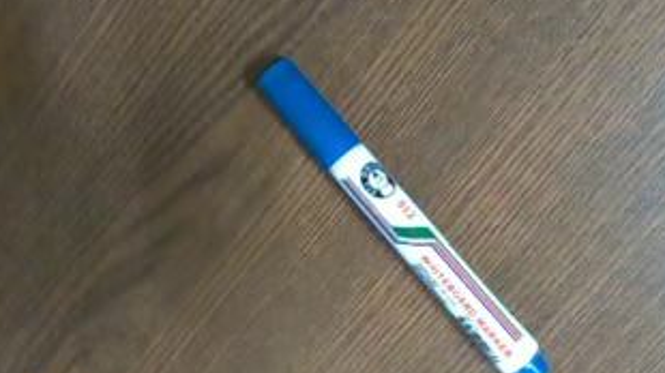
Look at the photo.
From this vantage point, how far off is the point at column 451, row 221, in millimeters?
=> Close to 242 mm.
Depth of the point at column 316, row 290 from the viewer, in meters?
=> That's 0.258 m.
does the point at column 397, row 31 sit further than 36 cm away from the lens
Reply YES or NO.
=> NO
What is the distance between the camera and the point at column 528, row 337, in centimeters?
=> Looks like 23.1 cm.
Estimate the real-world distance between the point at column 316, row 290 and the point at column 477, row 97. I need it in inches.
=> They're about 3.6 in apart.
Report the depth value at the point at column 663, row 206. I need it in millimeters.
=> It's 224 mm away.
